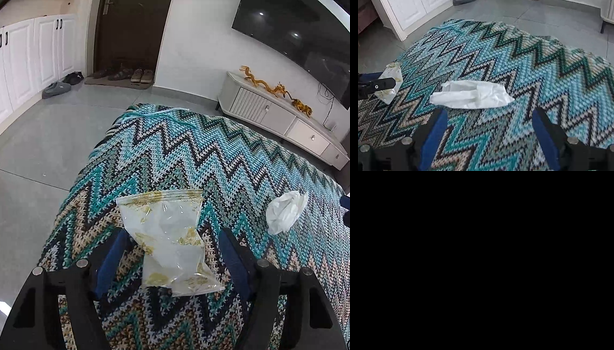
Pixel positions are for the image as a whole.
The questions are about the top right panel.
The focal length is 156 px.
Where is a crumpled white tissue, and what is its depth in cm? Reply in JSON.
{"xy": [472, 94], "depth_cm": 20.0}
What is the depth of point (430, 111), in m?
0.216
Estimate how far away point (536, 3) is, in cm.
148.8
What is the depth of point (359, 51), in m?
1.788
